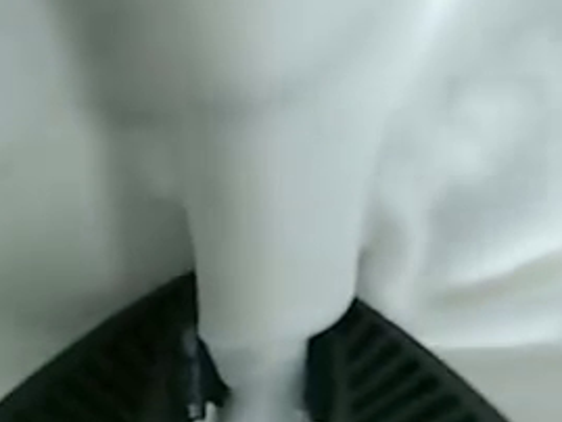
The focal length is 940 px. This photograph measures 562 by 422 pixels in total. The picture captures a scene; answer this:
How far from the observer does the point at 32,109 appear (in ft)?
0.42

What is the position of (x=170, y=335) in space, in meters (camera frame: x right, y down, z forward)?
(-0.014, 0.016, 0.120)

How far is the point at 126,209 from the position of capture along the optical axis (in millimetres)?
133

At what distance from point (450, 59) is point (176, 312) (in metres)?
0.05

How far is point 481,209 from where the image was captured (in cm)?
13.4

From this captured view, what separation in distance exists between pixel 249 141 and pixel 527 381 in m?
0.06

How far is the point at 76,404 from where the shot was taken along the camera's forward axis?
10.6 cm

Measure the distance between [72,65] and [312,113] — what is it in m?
0.03

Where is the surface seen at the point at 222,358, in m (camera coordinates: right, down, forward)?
(-0.008, 0.020, 0.132)

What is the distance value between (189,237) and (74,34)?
0.03 meters

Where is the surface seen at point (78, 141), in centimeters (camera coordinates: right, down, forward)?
(-2.8, -1.0, 13.0)

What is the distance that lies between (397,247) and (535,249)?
21 millimetres

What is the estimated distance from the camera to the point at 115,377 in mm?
112

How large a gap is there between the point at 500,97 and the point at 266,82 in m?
0.03

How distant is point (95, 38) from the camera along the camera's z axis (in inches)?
4.94

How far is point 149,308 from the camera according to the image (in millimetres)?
126

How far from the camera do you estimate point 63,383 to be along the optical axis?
11.0 cm

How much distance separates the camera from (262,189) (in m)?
0.13
